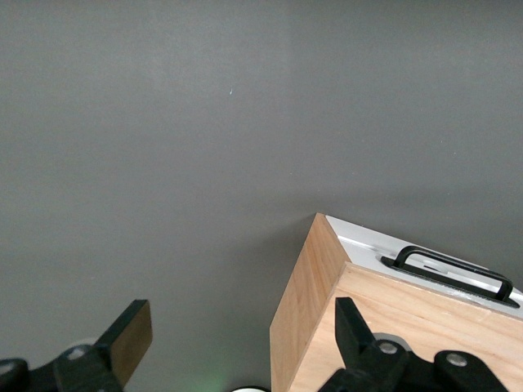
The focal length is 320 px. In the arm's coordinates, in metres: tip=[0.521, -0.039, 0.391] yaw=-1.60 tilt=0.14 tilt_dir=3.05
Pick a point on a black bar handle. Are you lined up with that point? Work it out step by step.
Black bar handle: at (505, 289)
Spot straight below the gripper: (260, 183)
Error right in the image ≈ 0.339 m
Error up in the image ≈ -0.126 m
Image right, in the arm's axes = (cos(yaw), sin(yaw)) = (cos(-1.60), sin(-1.60)) = (-0.029, -1.000)
Image up, in the arm's axes = (-sin(yaw), cos(yaw)) = (1.000, -0.029)
Move = error right × image right + error up × image up = 0.339 × (-0.029, -1.000) + (-0.126) × (1.000, -0.029) = (-0.136, -0.335) m
New position = tip + move = (0.521, -0.039) + (-0.136, -0.335) = (0.385, -0.374) m
Distance to move = √((-0.136)² + (-0.335)²) = 0.362 m
Lined up (within 0.02 m)? 0.362 ≥ 0.02, so no
